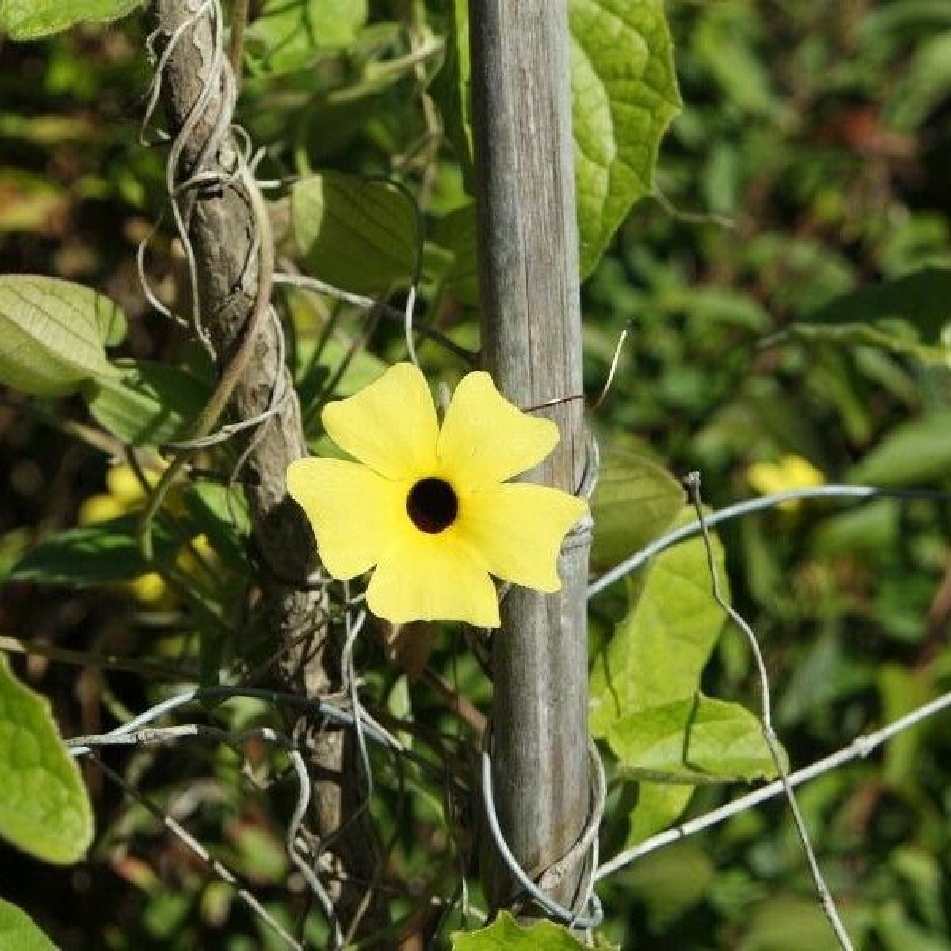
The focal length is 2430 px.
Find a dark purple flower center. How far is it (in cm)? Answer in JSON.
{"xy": [431, 504], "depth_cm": 35.5}
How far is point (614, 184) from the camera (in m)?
0.39
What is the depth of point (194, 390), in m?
0.40
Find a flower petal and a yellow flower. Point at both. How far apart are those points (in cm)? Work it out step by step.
Flower petal: at (433, 584), depth ≈ 34.3 cm
Yellow flower: at (433, 500), depth ≈ 35.5 cm
Gap in the image plane ≈ 1.2 cm
Depth gap = 35.5 - 34.3 = 1.2 cm
Straight-line distance = √(gap in the image plane² + depth gap²) = √(1.2² + 1.2²) = 1.7 cm
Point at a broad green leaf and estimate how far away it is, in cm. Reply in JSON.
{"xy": [660, 636], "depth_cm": 42.5}
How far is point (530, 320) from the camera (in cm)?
34.4
